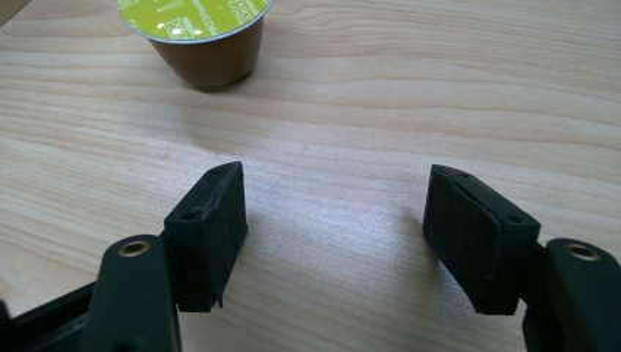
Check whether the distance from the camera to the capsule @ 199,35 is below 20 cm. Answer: yes
